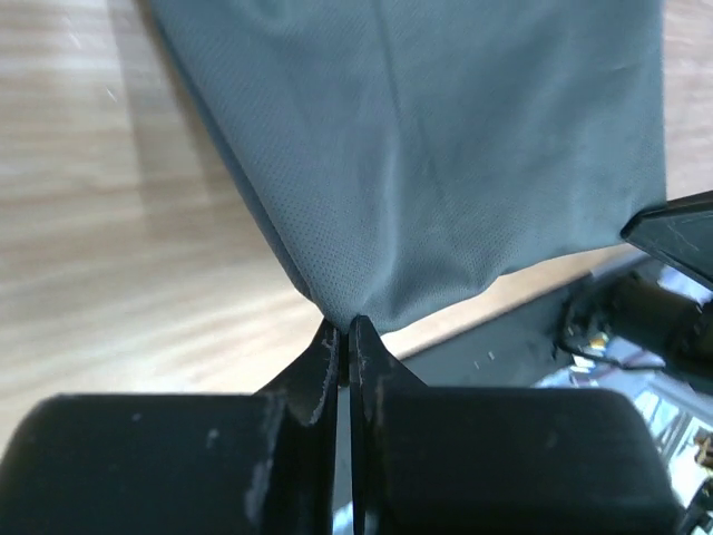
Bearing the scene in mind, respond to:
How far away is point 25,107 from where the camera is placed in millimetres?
119

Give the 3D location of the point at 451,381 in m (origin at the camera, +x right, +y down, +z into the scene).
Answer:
(0.069, 0.082, 0.321)

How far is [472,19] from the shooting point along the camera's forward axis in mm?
190

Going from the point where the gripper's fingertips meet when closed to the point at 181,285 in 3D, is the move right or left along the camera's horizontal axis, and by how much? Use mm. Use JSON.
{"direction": "left", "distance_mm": 64}

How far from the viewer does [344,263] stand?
0.491ft

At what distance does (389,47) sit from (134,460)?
7.05 inches

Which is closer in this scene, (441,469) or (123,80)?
(441,469)

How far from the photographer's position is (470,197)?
0.637 ft

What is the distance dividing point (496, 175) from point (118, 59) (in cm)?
15.1

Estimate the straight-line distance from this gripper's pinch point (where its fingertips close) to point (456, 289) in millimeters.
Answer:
62

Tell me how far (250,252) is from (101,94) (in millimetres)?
75

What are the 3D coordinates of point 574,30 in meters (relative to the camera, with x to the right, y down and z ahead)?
(0.099, -0.109, 0.197)

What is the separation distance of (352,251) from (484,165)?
0.271 feet

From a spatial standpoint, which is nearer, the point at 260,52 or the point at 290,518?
the point at 290,518

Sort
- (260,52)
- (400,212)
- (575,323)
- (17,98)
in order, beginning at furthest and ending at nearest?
(575,323), (400,212), (260,52), (17,98)

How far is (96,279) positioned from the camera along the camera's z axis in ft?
0.483

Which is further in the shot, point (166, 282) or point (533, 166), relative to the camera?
point (533, 166)

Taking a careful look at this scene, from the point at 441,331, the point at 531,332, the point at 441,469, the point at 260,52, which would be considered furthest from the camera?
the point at 531,332

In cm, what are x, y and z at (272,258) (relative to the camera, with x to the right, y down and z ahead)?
(-3.6, -0.5, 18.7)

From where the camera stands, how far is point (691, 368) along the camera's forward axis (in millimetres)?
356

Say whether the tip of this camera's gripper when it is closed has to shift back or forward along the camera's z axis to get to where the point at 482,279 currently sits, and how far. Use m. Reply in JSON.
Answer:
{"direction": "forward", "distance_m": 0.045}

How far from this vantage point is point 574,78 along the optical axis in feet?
0.644

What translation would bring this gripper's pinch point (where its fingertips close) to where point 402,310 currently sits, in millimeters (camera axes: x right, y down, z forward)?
(22, -2, 28)

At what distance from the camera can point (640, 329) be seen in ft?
1.299

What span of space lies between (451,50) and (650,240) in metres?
0.122

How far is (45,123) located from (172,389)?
111 mm

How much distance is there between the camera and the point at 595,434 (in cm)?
3.3
